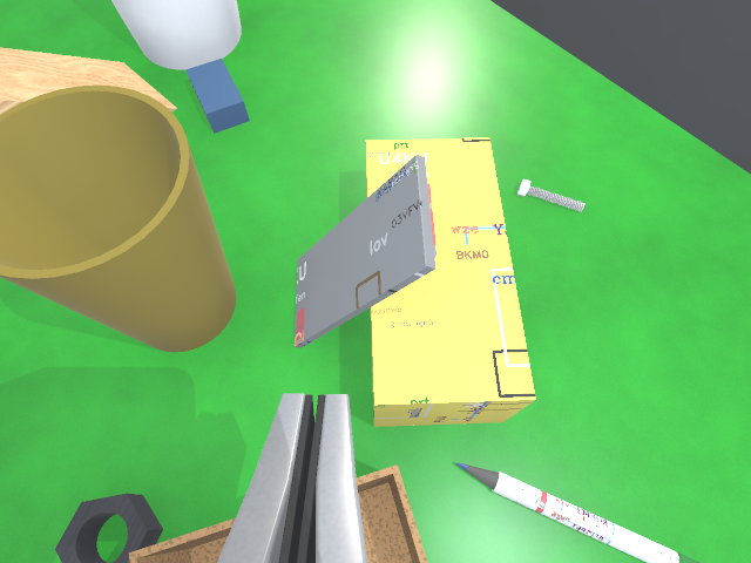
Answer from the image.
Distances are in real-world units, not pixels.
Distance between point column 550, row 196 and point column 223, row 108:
21cm
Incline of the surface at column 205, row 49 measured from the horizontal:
85°
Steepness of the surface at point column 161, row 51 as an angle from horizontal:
85°
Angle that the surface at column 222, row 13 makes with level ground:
86°
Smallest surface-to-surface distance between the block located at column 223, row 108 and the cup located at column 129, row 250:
9cm
